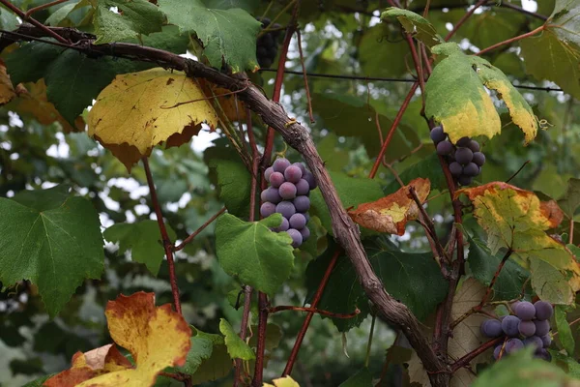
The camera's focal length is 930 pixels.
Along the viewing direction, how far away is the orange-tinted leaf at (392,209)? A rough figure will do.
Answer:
Maybe 1.03 meters.
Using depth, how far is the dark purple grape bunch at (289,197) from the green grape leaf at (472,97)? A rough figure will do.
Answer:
I'd say 0.23 meters.
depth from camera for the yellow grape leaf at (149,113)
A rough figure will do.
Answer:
Close to 1.11 meters.
